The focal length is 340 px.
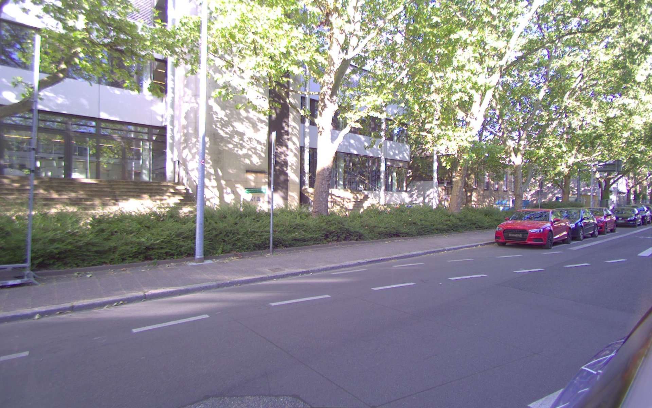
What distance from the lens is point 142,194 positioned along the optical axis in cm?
1404

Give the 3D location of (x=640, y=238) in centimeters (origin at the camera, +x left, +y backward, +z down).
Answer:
(-1464, -1548, 167)

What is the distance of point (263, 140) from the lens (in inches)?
719

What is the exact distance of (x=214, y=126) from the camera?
16551 millimetres

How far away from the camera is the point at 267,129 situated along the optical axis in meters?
18.4

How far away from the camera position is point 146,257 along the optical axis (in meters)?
7.55

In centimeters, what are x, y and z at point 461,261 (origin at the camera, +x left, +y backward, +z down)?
(-373, -902, 157)

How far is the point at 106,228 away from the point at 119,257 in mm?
987

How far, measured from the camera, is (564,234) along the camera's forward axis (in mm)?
12924

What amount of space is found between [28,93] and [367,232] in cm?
979

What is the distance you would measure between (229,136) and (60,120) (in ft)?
32.6

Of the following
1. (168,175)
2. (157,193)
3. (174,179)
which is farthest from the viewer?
(174,179)

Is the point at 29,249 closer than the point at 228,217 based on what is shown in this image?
Yes

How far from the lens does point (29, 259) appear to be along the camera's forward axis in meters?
5.86

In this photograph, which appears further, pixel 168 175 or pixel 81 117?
pixel 81 117

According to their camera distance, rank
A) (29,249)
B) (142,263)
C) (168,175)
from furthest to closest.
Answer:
1. (168,175)
2. (142,263)
3. (29,249)

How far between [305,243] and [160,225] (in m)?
4.00

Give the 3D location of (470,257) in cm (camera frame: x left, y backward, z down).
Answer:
(-427, -967, 160)

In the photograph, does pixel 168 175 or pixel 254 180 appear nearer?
pixel 168 175

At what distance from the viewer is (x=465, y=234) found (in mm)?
15153

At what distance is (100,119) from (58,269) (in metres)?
14.3

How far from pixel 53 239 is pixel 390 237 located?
32.7 ft

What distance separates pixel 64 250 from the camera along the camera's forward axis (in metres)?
6.51
